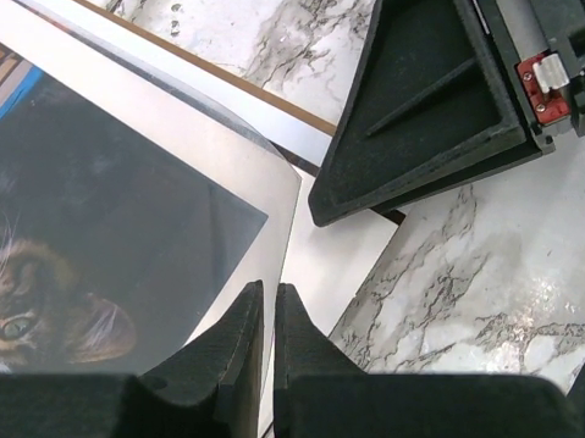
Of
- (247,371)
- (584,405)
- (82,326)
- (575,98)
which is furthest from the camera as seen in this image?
(82,326)

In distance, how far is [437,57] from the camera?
15.3cm

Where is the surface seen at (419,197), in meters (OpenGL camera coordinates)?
(0.052, 0.009, -0.198)

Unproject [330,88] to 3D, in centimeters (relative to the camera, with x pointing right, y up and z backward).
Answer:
(2.0, 6.8, -25.3)

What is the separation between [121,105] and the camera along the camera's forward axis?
25.8 centimetres

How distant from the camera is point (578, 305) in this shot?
0.203 m

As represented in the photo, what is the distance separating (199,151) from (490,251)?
0.482 ft

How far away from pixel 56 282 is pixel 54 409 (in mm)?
217

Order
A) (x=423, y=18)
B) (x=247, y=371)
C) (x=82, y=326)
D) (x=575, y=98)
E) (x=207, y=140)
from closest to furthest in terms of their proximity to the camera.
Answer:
1. (x=247, y=371)
2. (x=575, y=98)
3. (x=423, y=18)
4. (x=82, y=326)
5. (x=207, y=140)

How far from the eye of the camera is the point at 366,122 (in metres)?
0.168

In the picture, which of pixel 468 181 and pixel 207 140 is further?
pixel 207 140

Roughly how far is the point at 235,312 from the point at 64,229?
0.515 feet

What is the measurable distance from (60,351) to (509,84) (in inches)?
8.23

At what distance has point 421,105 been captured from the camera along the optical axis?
15.3 cm

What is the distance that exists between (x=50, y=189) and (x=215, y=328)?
181mm

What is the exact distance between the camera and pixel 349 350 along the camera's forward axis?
20.5 cm

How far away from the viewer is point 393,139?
0.535 ft

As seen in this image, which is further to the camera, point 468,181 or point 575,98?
point 468,181

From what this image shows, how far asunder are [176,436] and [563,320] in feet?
0.663

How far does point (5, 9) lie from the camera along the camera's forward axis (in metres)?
0.293

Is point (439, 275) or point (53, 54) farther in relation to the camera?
point (53, 54)

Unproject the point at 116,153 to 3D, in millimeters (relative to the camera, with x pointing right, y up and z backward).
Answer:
(-91, 34, -248)

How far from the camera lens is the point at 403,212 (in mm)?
222
